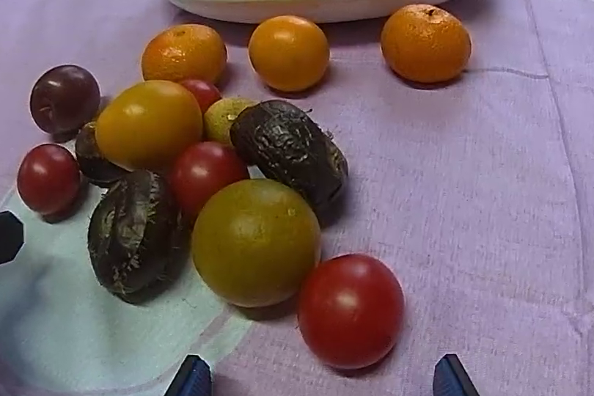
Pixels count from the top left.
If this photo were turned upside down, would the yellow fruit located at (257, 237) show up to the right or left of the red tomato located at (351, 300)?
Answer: right
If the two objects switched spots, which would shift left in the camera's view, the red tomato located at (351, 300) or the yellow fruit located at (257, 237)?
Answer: the red tomato
